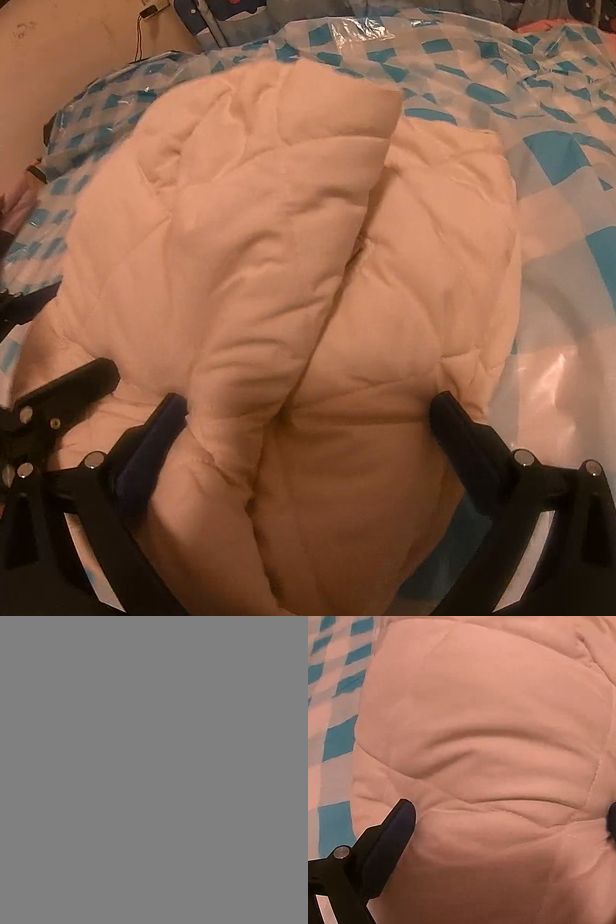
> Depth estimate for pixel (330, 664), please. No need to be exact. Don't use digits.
fifteen inches
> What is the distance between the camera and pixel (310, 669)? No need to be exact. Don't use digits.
fifteen inches
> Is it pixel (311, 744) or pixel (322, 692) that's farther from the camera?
pixel (322, 692)
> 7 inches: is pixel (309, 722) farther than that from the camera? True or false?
true
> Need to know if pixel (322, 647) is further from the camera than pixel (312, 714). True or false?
true
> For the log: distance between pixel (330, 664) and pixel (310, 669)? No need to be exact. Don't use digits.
two inches
